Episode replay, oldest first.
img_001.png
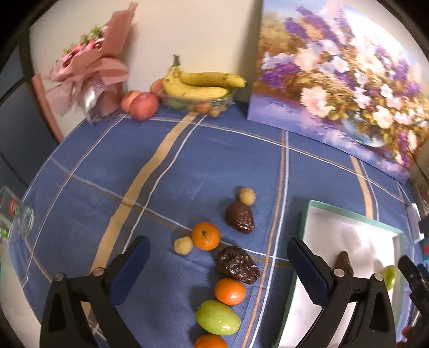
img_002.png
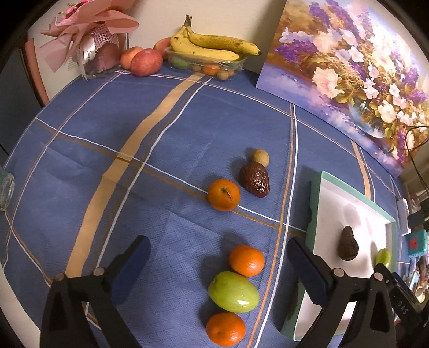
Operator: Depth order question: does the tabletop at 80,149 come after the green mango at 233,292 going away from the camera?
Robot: yep
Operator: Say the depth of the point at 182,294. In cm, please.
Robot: 14.1
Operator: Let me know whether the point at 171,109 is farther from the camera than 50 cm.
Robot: nope
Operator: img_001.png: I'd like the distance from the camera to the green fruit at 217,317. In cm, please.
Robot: 12.8
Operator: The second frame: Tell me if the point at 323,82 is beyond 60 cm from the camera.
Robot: nope
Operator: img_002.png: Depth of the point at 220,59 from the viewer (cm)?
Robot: 26.8
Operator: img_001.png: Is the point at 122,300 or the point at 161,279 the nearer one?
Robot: point at 122,300
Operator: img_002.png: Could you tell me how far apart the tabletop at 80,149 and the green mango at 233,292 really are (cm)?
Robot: 28.0
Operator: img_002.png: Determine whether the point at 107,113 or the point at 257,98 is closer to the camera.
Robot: point at 107,113
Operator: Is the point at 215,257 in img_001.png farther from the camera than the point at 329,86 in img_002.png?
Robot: nope
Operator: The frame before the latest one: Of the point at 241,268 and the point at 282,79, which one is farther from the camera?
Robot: point at 282,79
